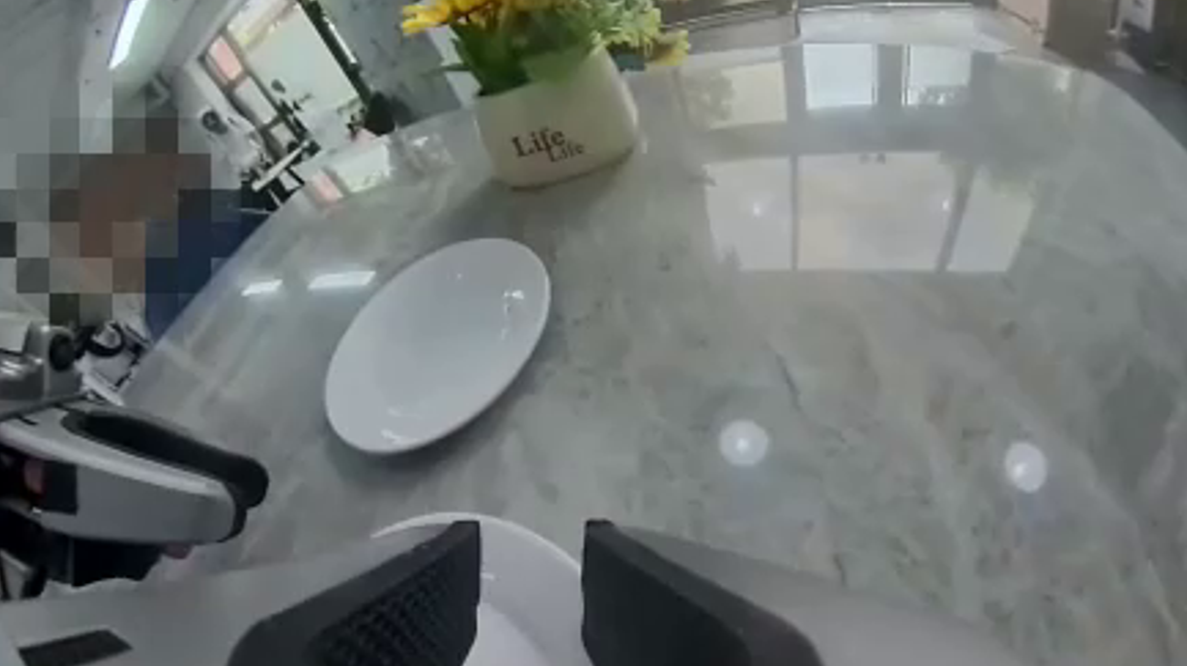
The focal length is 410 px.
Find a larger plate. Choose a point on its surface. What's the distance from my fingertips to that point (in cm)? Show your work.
Where the fingertips would meet: at (511, 505), depth ≈ 10.7 cm
Larger plate: at (442, 341), depth ≈ 23.8 cm
Ahead = object depth - fingertip depth = 23.8 - 10.7 = 13.1 cm
Right of the fingertips ≈ -4.9 cm
Down from the fingertips ≈ -3.7 cm
Distance = √(ahead² + right² + down²) = √(13.1² + (-4.9)² + (-3.7)²) = 14.5 cm
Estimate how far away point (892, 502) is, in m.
0.098
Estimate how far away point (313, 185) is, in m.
0.706
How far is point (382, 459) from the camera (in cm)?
19.8
